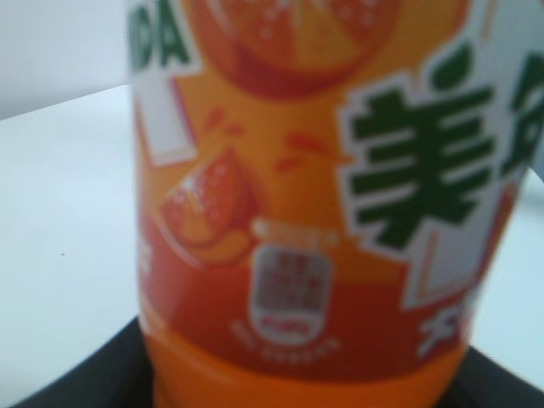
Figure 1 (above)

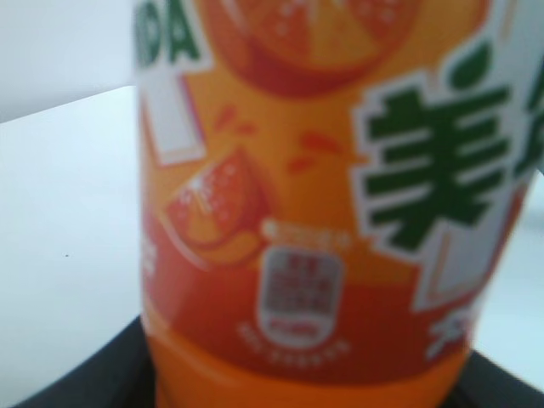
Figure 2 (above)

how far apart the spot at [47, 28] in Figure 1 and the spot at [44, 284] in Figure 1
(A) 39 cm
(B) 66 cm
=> A
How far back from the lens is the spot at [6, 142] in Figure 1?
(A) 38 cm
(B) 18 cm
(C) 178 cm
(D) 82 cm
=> A
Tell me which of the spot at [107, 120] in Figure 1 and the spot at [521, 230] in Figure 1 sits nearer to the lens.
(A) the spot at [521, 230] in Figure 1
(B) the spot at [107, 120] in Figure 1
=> A
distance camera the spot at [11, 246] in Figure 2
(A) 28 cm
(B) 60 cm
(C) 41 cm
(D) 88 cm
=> A
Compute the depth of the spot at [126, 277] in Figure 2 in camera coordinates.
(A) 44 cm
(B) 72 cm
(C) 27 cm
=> C
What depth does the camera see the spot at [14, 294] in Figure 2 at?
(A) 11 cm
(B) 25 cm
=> B
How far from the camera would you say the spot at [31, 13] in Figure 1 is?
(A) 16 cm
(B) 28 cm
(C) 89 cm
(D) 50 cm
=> D
